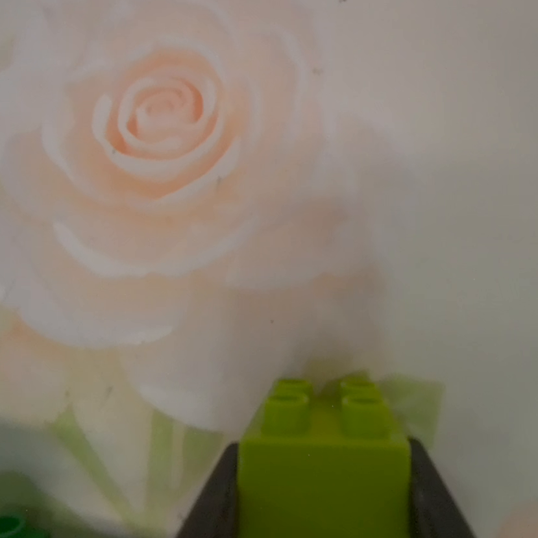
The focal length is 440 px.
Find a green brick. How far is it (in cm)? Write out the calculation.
Pixel: (326, 448)
Endpoints: (238, 469), (409, 472)
Apparent size = sqrt((409 - 238)**2 + (472 - 469)**2) = 171 px
Physical size ~ 3.3 cm
Distance from the camera = focal length * physical size / apparent size = 440 * 3.3 / 171 = 8.5 cm
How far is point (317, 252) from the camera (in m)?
0.12
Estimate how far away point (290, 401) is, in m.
0.09
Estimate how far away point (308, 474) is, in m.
0.08
